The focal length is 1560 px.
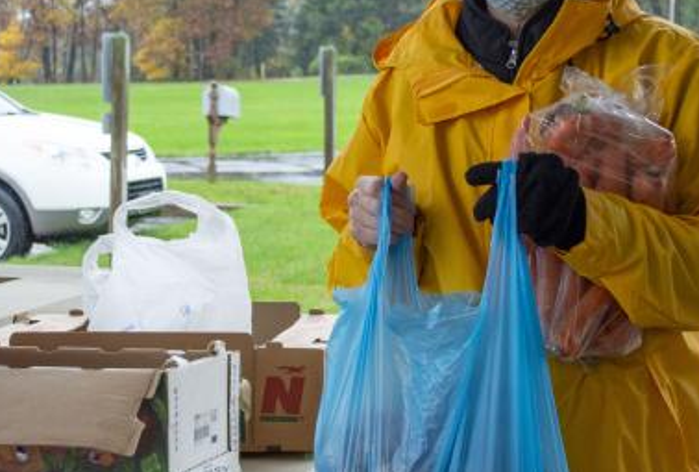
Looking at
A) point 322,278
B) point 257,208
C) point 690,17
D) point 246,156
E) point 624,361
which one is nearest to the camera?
point 624,361

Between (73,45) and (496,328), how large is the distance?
11.1 metres

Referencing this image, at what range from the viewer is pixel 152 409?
2.49 metres

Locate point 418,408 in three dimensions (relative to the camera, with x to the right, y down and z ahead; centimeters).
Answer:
(9, 21, 192)

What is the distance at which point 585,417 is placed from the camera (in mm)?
1916

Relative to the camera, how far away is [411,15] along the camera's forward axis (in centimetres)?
1807

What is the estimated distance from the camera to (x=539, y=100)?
77.3 inches

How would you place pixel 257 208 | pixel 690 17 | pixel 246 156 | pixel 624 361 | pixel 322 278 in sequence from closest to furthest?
pixel 624 361 < pixel 322 278 < pixel 257 208 < pixel 246 156 < pixel 690 17

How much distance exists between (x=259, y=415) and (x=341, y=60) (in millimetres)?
15307

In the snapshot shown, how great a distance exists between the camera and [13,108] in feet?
36.1

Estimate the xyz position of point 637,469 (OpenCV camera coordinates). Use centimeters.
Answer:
(35, 29, 191)

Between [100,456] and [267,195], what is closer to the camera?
[100,456]

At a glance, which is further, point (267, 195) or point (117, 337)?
point (267, 195)

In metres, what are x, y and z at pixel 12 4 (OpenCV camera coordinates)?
(-2.74, -1.88, 12.83)

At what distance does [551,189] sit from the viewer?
5.87 feet

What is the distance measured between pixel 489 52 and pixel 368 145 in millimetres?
215

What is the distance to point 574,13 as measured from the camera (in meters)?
1.95

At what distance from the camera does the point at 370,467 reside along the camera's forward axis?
1926 mm

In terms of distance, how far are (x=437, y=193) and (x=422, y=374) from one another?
236 millimetres

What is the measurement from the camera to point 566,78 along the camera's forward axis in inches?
76.5

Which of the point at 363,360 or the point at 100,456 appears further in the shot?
the point at 100,456

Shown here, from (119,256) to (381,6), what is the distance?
14.8m

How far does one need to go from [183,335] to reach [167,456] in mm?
408
